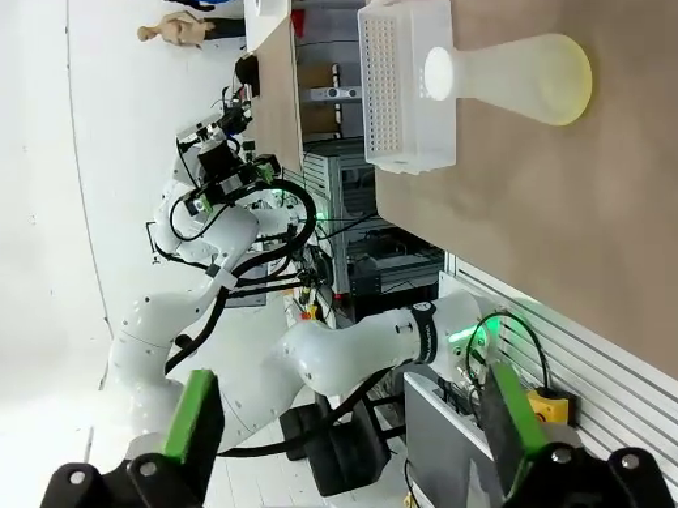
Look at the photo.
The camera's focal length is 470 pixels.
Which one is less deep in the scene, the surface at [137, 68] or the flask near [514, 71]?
the flask near [514, 71]
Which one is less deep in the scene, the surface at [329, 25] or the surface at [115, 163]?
the surface at [329, 25]
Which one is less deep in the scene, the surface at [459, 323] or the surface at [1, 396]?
the surface at [459, 323]
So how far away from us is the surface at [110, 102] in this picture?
3.37 m
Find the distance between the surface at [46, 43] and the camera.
3.02 m
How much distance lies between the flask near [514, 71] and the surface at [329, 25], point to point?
2.95 m
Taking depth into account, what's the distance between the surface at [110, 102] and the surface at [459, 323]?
3.48 m
